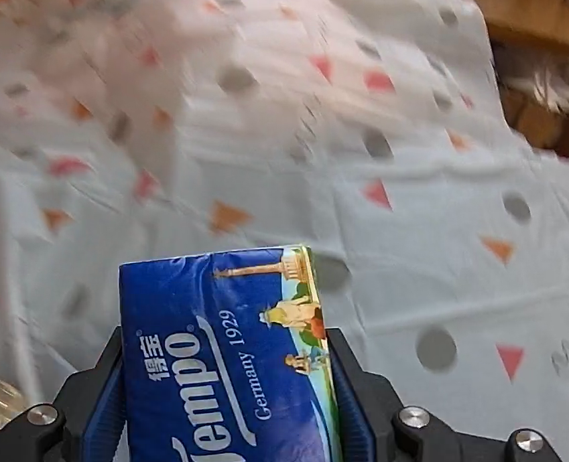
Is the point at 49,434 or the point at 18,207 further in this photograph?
the point at 18,207

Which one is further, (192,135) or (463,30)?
(463,30)

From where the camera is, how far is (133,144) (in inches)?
13.56

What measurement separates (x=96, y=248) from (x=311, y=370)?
0.216 metres

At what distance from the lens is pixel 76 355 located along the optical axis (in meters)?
0.222

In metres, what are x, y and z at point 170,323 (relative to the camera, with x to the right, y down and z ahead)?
(-0.027, 0.022, 0.093)

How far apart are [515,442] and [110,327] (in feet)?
0.749

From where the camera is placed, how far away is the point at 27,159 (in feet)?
1.031

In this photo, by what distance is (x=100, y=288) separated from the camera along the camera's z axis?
9.40 inches

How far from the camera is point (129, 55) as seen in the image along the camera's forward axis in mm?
390

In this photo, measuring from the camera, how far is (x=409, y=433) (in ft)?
0.241

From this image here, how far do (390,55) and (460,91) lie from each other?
11.4 cm

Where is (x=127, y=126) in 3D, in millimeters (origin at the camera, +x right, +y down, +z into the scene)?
(-146, -99, 358)

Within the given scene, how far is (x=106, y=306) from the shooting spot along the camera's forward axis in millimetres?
237

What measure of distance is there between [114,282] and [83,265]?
0.030 m

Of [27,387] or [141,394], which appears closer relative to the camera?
[141,394]

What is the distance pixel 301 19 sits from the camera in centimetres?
40.5
